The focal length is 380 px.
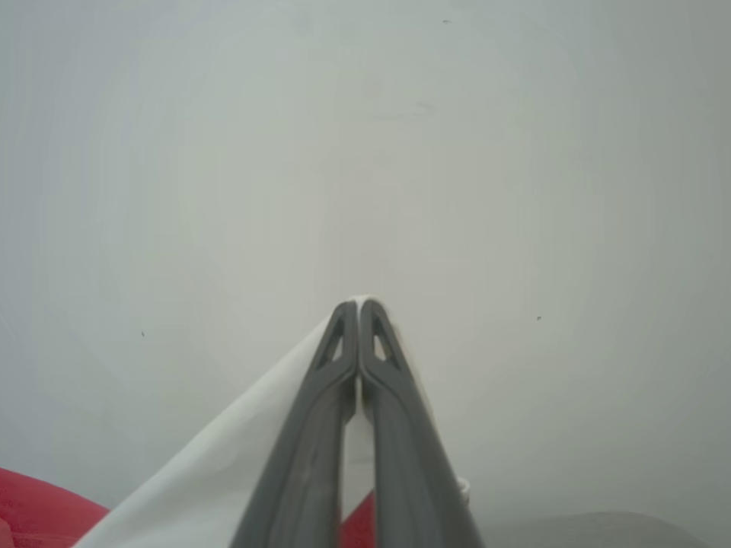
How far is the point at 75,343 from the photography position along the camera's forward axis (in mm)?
544

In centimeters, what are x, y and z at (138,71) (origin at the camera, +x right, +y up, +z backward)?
(-31.1, 27.6, -50.5)

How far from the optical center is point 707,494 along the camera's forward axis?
1.661 ft

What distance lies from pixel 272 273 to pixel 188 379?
0.655 feet

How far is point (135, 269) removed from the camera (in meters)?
0.53

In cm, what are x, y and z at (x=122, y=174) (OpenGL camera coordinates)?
(-33.6, 13.8, -51.7)

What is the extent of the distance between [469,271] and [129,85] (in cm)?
52.8

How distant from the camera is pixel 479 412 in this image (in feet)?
1.70

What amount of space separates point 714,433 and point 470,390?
34.8 centimetres

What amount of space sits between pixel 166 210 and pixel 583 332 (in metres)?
0.59

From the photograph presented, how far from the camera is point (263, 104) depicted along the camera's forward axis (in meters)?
0.50

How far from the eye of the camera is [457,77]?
0.48 meters

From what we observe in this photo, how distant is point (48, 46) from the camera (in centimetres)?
50.9

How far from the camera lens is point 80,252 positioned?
53.1 centimetres

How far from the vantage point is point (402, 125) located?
0.49 meters

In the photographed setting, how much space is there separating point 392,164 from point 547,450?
451mm

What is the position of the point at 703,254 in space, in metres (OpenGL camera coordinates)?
(0.445, 0.026, -0.474)

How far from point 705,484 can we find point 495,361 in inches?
14.05
